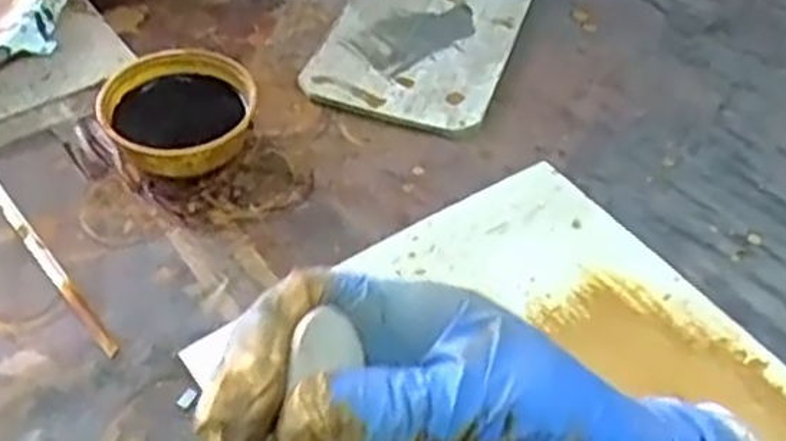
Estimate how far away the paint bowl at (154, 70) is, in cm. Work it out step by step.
Edge pixels: (95, 111), (256, 111)
Physical size ~ 12.5 cm
Size in pixels = 256 - 95 = 161 px
Focal length ~ 900 px
Distance = focal length * physical size / size in pixels = 900 * 12.5 / 161 = 69.9 cm
